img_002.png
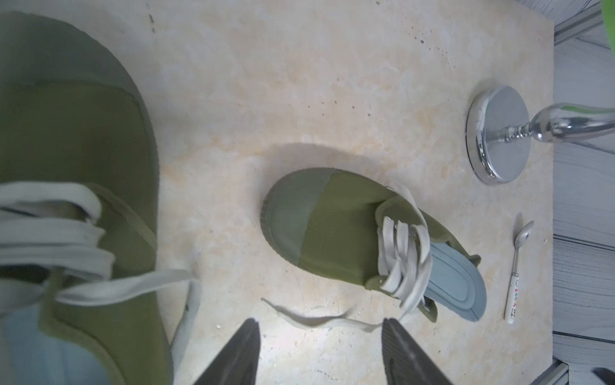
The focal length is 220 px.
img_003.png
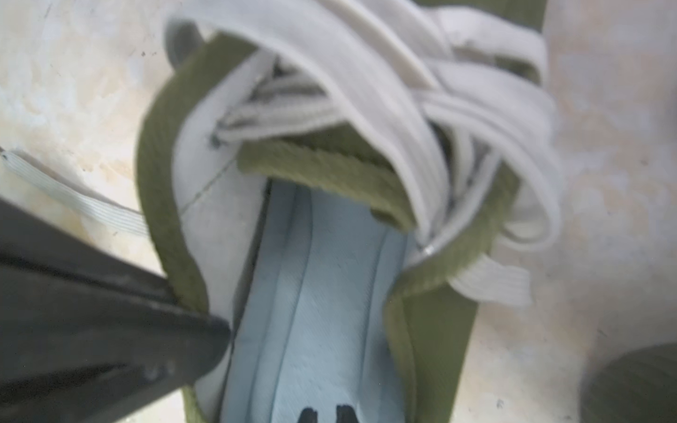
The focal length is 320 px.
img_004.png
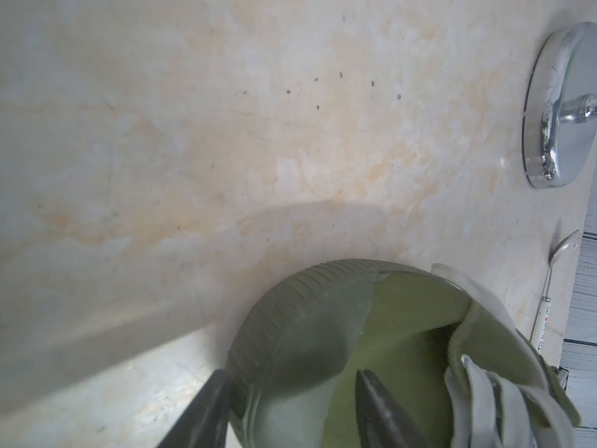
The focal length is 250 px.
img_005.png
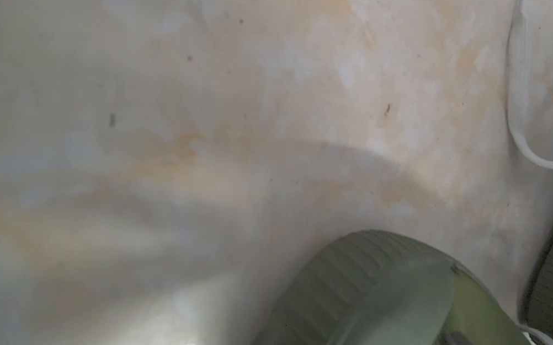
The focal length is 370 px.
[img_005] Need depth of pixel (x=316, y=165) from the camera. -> 0.12m
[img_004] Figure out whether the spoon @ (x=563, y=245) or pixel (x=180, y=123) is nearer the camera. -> Pixel (x=180, y=123)
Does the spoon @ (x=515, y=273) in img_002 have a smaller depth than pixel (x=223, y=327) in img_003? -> No
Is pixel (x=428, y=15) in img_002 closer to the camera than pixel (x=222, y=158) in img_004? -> No
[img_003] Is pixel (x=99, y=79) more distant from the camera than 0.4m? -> No
